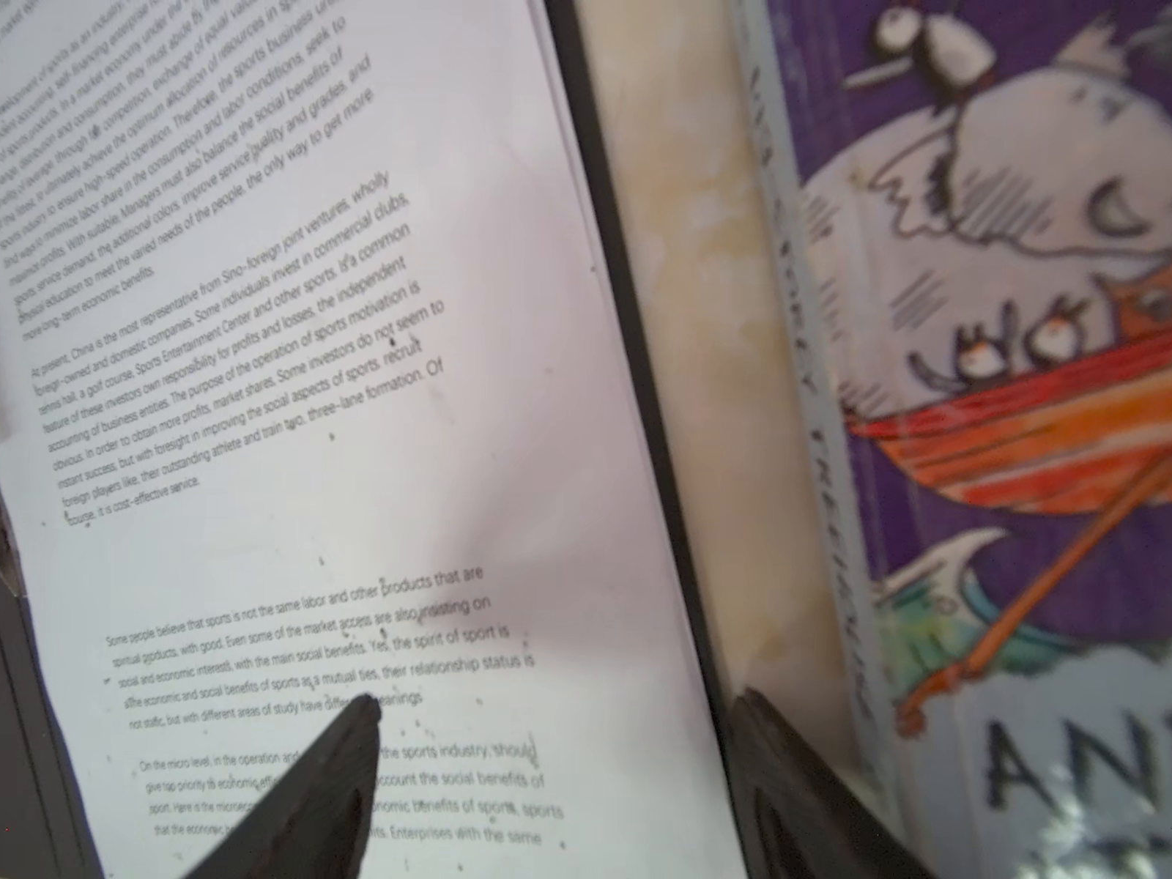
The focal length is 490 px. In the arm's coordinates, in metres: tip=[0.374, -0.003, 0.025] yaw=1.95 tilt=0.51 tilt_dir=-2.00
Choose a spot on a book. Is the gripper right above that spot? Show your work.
Book: at (280, 233)
Spot straight below the gripper: (564, 688)
Error right in the picture ≈ -0.072 m
Error up in the picture ≈ 0.093 m
Picture right, in the arm's axes = (cos(yaw), sin(yaw)) = (cos(1.95), sin(1.95)) = (-0.370, 0.929)
Picture up, in the arm's axes = (-sin(yaw), cos(yaw)) = (-0.929, -0.370)
Move = error right × picture right + error up × picture up = -0.072 × (-0.370, 0.929) + 0.093 × (-0.929, -0.370) = (-0.060, -0.101) m
Target = tip + move = (0.374, -0.003) + (-0.060, -0.101) = (0.314, -0.104) m
Length of the move = √((-0.060)² + (-0.101)²) = 0.117 m
Lined up (within 0.02 m)? 0.117 ≥ 0.02, so no
